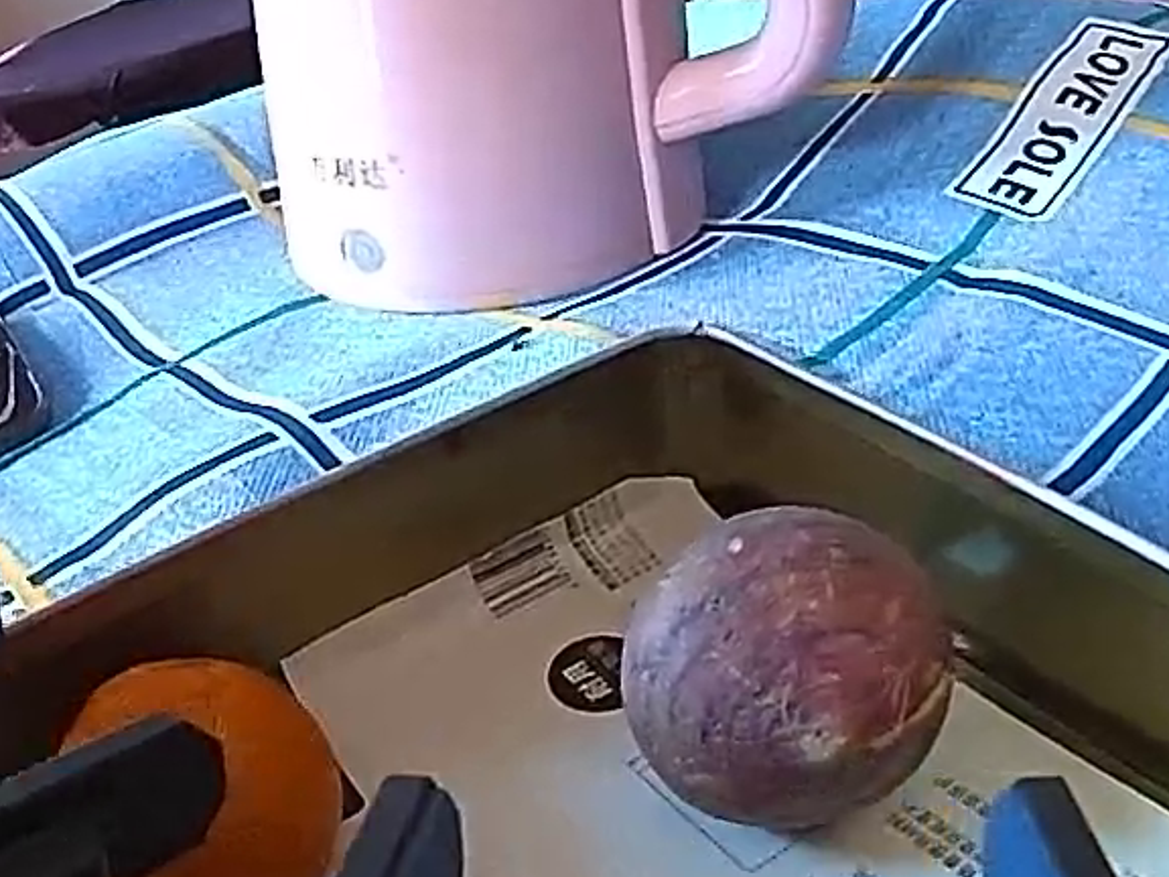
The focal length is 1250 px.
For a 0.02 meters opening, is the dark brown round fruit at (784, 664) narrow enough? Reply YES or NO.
NO.
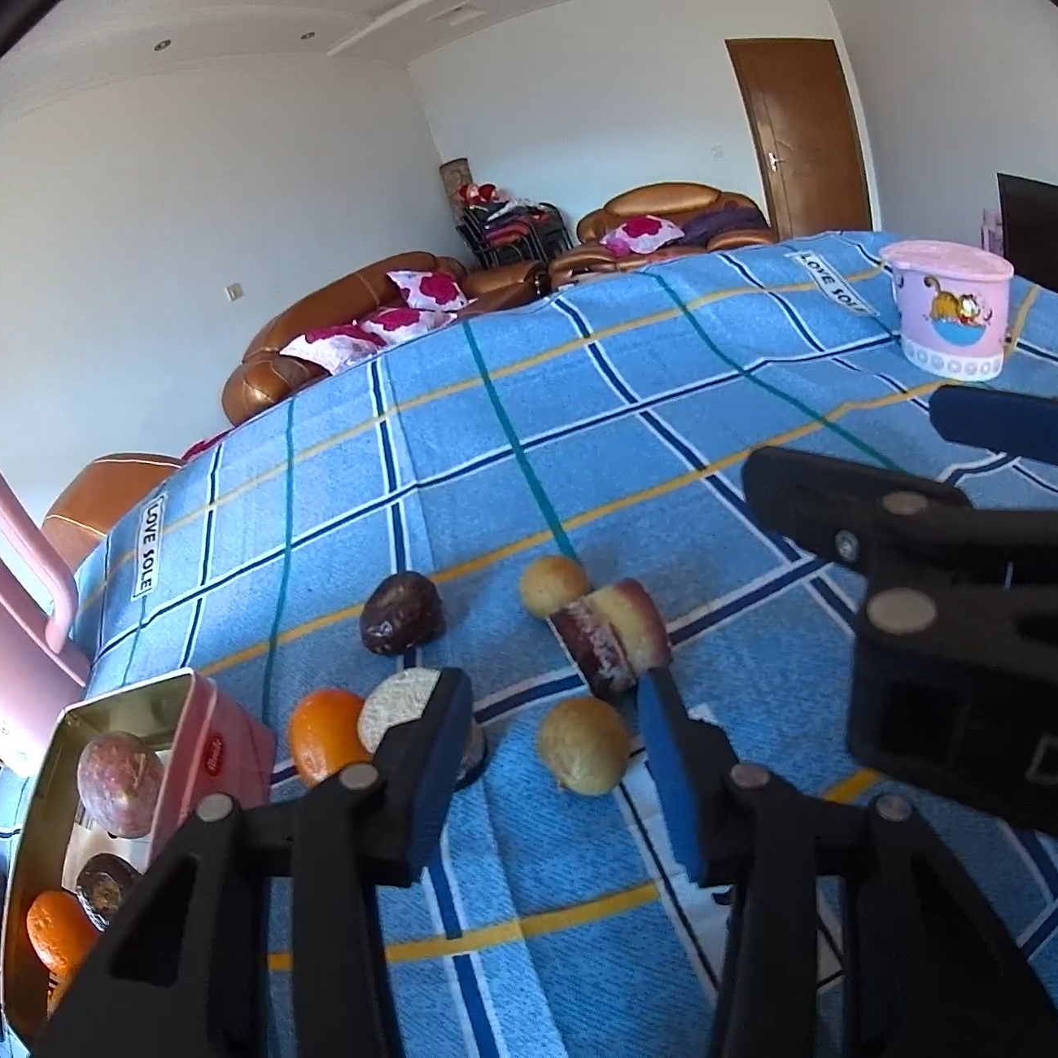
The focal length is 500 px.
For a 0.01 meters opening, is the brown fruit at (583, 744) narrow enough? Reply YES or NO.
NO.
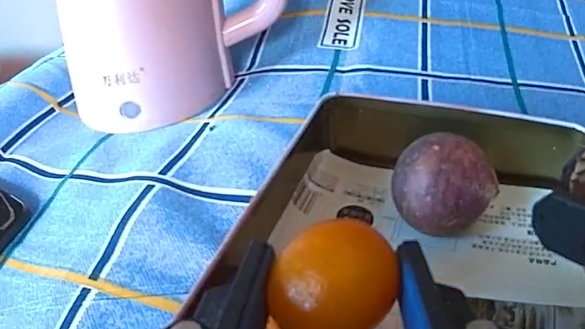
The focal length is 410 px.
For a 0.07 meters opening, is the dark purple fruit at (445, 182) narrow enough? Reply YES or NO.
YES.
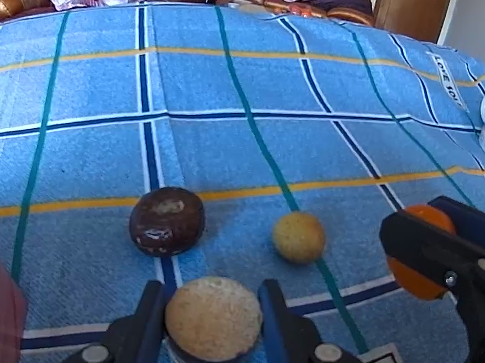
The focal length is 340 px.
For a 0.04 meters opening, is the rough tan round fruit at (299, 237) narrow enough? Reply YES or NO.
YES.
